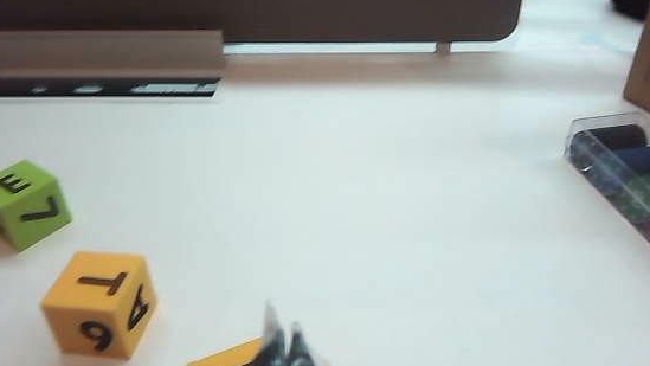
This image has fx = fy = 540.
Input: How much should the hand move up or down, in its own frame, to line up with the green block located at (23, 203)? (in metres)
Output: The up/down offset of the green block located at (23, 203) from the tool axis, in gripper coordinates, is 0.199 metres down.
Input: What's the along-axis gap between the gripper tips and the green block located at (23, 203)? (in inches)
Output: It's 11.2 inches.
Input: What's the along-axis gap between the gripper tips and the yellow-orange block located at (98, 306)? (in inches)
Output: It's 6.8 inches.
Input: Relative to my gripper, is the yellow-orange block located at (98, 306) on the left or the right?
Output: Left for the yellow-orange block located at (98, 306).
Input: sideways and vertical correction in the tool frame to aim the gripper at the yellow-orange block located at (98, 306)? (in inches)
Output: Move 5.8 inches to the left and 7.6 inches down.
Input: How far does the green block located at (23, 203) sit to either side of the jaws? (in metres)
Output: It comes to 0.256 metres to the left.
